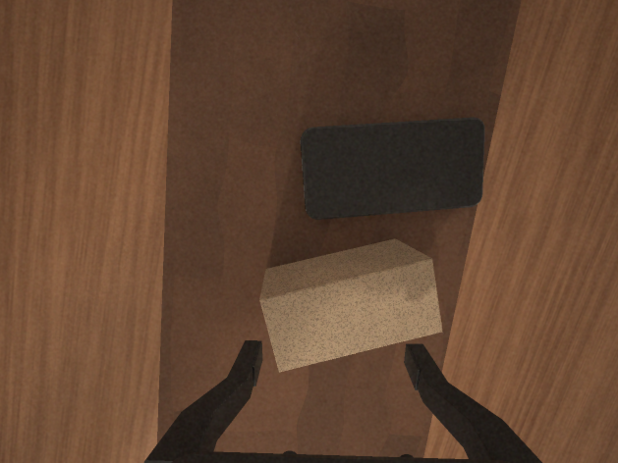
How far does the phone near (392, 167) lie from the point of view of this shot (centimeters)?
about 24 cm
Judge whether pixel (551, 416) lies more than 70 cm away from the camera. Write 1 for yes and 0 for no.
0
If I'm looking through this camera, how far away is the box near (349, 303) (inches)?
about 8 in
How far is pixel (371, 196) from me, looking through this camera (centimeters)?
about 24 cm
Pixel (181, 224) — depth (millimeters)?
about 240 mm
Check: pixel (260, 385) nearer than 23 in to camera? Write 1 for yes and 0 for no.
1
